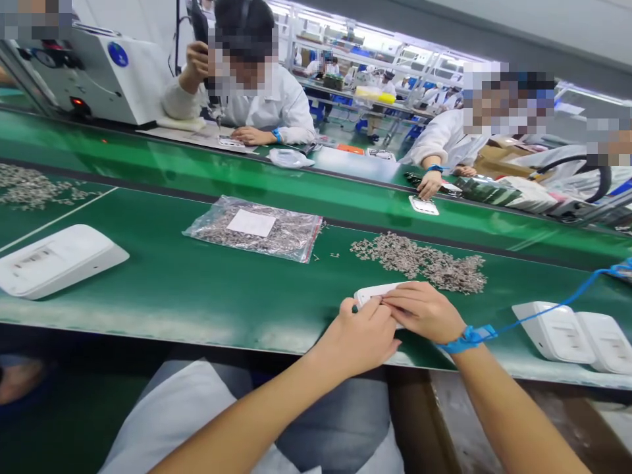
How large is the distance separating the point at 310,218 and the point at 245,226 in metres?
0.156

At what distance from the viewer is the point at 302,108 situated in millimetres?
916

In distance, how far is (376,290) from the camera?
14.25 inches

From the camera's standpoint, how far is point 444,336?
0.281 metres

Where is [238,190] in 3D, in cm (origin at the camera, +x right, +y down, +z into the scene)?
(-40.2, -32.1, 109.1)

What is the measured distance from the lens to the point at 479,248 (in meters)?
0.914

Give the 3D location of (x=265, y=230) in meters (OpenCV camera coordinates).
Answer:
(-0.105, -0.020, 0.435)

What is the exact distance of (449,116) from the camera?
0.902 meters

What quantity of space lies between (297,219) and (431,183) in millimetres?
548

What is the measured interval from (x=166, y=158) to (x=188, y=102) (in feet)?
0.984

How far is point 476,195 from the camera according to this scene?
2.799 feet

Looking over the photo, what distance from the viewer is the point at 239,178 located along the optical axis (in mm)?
1046

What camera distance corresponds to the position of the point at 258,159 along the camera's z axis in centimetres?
73.5

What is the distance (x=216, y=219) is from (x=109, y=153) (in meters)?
0.748

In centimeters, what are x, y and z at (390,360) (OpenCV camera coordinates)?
(11.7, 25.6, 31.8)

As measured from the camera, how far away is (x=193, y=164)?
935 mm

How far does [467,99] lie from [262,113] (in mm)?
887
